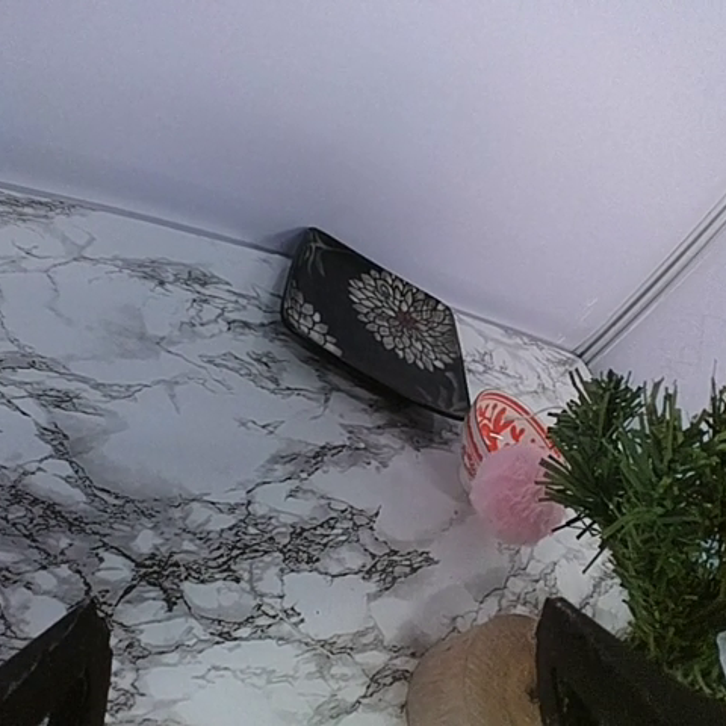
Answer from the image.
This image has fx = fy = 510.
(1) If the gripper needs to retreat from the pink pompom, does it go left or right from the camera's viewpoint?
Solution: Left.
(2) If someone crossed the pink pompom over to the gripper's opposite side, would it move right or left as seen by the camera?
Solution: Left.
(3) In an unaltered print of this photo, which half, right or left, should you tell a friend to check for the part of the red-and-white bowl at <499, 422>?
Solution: Right.
